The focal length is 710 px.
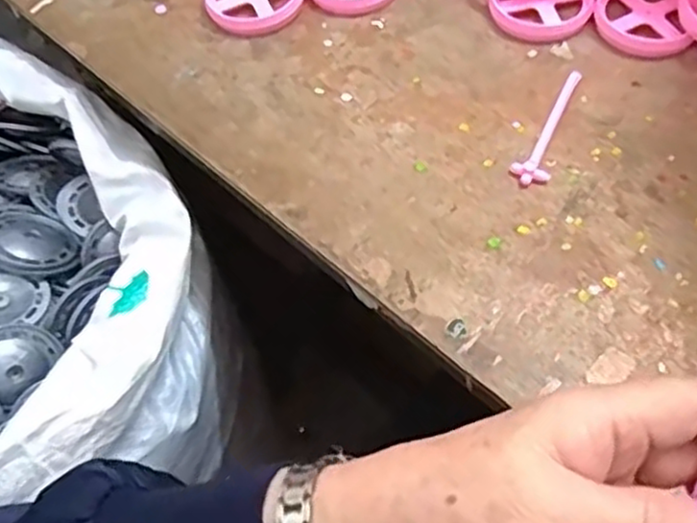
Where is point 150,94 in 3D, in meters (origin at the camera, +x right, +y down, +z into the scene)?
(-0.120, -0.102, 0.439)

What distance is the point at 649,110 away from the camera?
0.396m

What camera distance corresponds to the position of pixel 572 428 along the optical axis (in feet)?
0.737

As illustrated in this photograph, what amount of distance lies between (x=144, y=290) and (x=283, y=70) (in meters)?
0.157

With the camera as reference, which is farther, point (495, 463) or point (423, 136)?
point (423, 136)

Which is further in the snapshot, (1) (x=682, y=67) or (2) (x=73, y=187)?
(2) (x=73, y=187)

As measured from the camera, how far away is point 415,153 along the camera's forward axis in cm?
39.6

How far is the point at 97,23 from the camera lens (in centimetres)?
48.3

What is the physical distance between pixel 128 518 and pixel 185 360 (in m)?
0.180

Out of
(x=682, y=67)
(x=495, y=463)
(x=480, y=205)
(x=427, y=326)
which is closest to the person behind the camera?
(x=495, y=463)

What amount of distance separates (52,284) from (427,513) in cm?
35.1

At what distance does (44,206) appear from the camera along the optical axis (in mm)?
523

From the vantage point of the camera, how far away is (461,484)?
0.220 m

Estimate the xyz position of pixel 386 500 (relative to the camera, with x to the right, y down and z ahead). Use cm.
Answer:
(1.2, 7.6, 22.8)

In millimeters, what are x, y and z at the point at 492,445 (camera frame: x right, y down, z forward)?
(46, 58, 224)

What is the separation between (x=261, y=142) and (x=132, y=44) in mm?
130

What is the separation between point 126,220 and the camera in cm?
45.8

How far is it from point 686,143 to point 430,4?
187mm

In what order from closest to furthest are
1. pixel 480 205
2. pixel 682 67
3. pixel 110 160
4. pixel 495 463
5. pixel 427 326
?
pixel 495 463 → pixel 427 326 → pixel 480 205 → pixel 682 67 → pixel 110 160

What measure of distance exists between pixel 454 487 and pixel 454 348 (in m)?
0.117

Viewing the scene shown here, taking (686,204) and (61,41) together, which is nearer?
(686,204)

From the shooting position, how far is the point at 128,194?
465mm

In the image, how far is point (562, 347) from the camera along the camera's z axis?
0.327 meters
